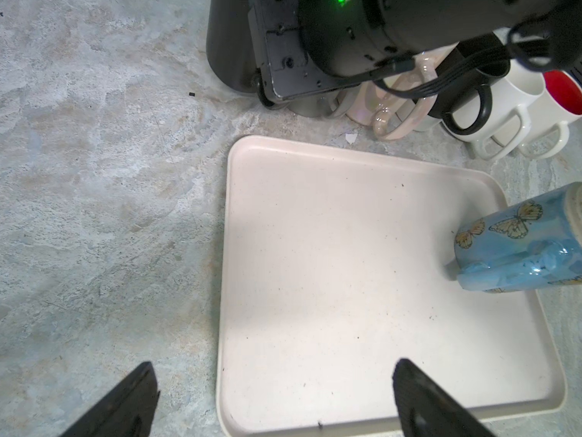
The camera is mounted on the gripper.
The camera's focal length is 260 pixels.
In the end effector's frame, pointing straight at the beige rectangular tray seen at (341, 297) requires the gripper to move down.
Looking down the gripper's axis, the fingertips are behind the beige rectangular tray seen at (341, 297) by 14.0 cm.
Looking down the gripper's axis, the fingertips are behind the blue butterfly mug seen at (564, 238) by 13.0 cm.
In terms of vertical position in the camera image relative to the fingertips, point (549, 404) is further down.
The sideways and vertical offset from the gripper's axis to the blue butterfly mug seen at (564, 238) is 25.1 cm to the right and 2.5 cm down.
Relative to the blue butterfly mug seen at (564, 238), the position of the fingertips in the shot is lower.
